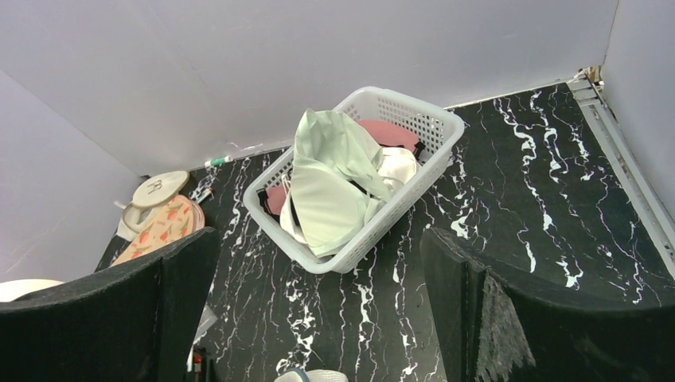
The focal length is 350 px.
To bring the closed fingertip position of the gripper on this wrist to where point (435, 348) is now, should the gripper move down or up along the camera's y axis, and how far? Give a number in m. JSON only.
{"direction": "down", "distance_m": 0.193}

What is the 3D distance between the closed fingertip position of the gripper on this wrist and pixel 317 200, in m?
0.428

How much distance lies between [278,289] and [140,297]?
0.552 m

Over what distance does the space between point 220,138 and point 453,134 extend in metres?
0.600

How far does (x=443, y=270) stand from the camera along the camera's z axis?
11.9cm

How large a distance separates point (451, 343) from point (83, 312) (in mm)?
102

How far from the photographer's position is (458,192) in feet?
1.970

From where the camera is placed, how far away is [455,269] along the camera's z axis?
0.357 feet

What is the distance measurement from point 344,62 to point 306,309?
0.479 meters

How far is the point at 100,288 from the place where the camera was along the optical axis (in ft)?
0.255

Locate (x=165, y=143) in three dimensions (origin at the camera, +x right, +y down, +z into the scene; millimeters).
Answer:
(-463, -137, 920)

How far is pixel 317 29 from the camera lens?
0.650 m

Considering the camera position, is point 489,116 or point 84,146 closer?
point 489,116

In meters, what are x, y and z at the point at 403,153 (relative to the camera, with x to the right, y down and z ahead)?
(0.115, -0.071, 0.604)

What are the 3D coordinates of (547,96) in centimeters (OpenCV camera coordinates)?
(39.8, -18.6, 65.0)

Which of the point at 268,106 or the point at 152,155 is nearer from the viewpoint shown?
the point at 268,106

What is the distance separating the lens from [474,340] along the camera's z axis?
0.096 m

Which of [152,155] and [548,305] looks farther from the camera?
[152,155]

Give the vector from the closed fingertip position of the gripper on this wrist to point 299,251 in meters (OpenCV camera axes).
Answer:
(-0.050, 0.068, 0.372)

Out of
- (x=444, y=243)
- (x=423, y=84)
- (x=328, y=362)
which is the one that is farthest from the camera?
(x=423, y=84)

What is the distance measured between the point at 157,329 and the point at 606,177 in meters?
0.625

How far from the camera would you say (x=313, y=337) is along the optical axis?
541 millimetres

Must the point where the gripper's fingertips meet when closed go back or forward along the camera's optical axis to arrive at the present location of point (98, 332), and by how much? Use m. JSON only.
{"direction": "back", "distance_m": 0.079}

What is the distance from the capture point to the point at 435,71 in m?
0.696

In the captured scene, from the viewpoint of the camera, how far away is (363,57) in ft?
2.252

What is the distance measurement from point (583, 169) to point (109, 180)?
1.104 meters

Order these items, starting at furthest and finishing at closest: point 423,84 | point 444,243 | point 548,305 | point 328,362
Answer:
1. point 423,84
2. point 328,362
3. point 444,243
4. point 548,305
